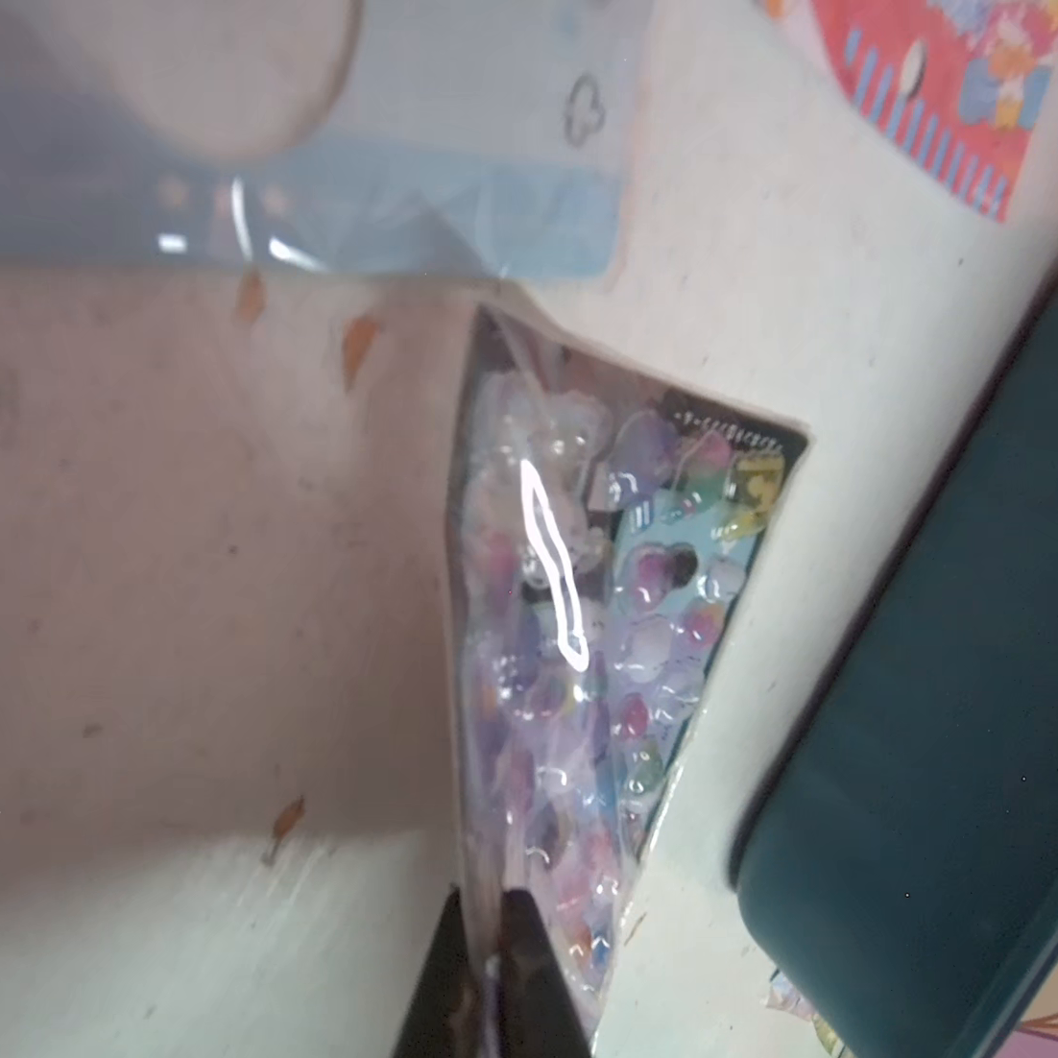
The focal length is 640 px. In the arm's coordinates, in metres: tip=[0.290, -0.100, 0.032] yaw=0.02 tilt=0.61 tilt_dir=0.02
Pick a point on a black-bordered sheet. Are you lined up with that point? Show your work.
Black-bordered sheet: pixel (587, 617)
Spot straight below the gripper: (418, 839)
Error right in the picture ≈ 0.032 m
Error up in the picture ≈ 0.032 m
Picture right, in the arm's axes = (cos(yaw), sin(yaw)) = (cos(0.02), sin(0.02)) = (1.000, 0.020)
Picture up, in the arm's axes = (-sin(yaw), cos(yaw)) = (-0.020, 1.000)
Move = error right · picture right + error up · picture up = 0.032 · (1.000, 0.020) + 0.032 · (-0.020, 1.000) = (0.031, 0.033) m
Goal = tip + move = (0.290, -0.100) + (0.031, 0.033) = (0.321, -0.067) m
Distance to move = √(0.031² + 0.033²) = 0.045 m
Lined up (within 0.02 m)? 0.045 ≥ 0.02, so no
